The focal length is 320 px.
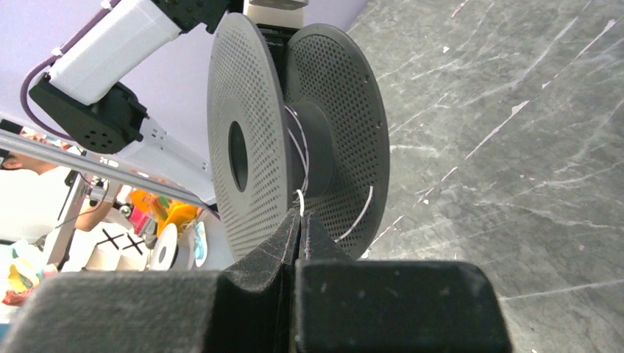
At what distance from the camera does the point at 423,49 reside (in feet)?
1.835

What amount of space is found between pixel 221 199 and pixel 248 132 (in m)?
0.118

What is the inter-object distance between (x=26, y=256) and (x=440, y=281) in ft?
11.639

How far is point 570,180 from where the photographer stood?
1.073ft

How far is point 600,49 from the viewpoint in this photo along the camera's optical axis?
0.350 meters

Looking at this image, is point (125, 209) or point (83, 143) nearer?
point (83, 143)

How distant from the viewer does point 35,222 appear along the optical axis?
2756 mm

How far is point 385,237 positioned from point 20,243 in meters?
3.464

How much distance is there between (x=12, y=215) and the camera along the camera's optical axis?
8.734 ft

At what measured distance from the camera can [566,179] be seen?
0.330m

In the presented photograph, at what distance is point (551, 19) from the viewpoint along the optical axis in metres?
0.404

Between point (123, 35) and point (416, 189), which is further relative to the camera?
point (416, 189)

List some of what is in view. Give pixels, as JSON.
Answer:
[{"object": "loose strand", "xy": [360, 214]}, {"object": "white cable", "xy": [301, 203]}]

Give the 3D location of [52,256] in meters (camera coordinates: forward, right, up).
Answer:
(0.919, -0.772, -0.237)

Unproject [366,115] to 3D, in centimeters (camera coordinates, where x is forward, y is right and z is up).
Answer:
(19.7, 3.0, 3.6)

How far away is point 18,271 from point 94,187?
2.403m

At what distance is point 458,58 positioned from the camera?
494 millimetres

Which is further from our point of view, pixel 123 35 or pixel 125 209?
pixel 125 209
